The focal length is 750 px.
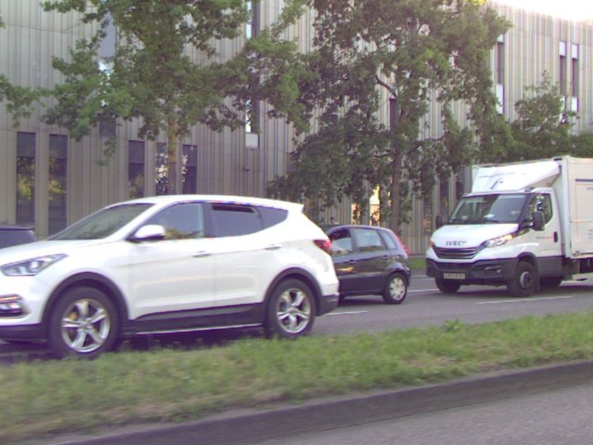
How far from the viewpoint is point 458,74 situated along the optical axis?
25.4 m

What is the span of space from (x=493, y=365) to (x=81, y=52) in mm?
19306

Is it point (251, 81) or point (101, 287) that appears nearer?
point (101, 287)

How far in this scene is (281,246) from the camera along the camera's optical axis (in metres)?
8.85

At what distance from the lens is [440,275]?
700 inches

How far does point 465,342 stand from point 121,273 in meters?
3.28

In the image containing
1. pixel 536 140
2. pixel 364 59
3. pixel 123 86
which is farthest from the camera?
pixel 536 140

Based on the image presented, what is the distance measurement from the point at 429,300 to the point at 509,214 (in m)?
4.13

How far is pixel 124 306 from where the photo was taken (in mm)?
7396

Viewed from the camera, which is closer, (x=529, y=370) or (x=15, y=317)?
(x=15, y=317)

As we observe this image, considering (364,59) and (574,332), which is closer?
(574,332)

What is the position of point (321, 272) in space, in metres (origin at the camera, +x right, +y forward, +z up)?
(0.27, 9.31, -0.58)

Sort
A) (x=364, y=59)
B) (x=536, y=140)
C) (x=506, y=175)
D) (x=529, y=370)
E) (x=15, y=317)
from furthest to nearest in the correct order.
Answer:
(x=536, y=140) > (x=364, y=59) > (x=506, y=175) > (x=529, y=370) > (x=15, y=317)

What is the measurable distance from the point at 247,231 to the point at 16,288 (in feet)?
9.37

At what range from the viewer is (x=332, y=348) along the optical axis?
21.4 feet

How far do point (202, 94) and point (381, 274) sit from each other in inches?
413

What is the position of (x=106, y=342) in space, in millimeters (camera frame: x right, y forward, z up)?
(-1995, 7676, -1228)

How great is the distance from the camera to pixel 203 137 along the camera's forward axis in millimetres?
31853

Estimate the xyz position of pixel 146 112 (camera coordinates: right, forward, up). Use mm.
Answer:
(-5286, 25915, 3724)

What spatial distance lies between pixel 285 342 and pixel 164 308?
1.41 m

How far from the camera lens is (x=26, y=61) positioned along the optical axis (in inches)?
1035

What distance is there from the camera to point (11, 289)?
6.71 metres

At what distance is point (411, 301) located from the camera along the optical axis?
532 inches
